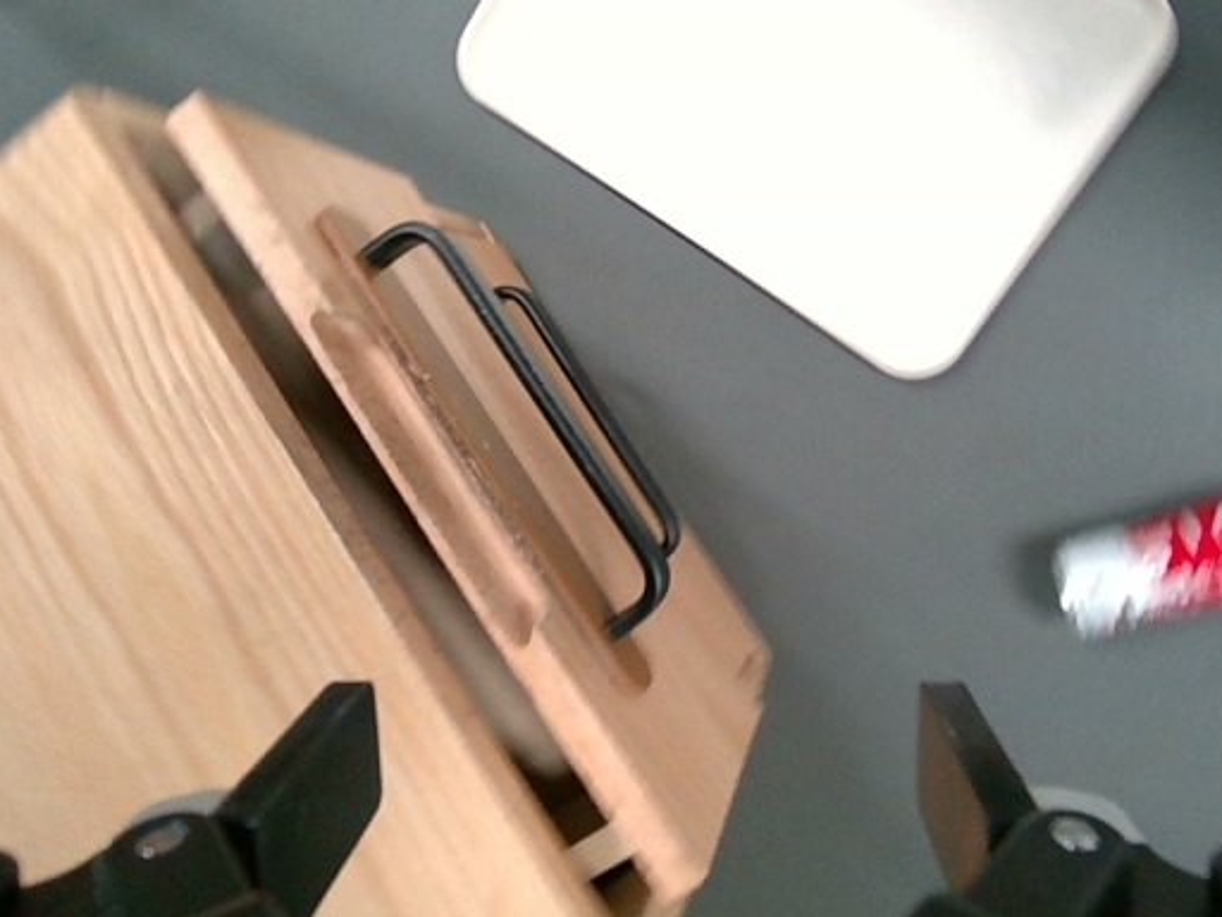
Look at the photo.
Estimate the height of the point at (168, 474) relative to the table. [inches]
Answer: About 12.8 in.
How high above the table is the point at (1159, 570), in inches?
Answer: About 1.5 in.
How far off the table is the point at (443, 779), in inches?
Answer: About 12.8 in.
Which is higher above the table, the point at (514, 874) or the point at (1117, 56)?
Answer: The point at (514, 874).
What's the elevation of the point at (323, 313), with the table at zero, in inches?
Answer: About 12.7 in.
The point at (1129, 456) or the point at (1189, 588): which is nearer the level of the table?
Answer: The point at (1129, 456).
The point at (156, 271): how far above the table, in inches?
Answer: About 12.9 in.
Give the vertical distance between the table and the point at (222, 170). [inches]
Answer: About 12.6 in.
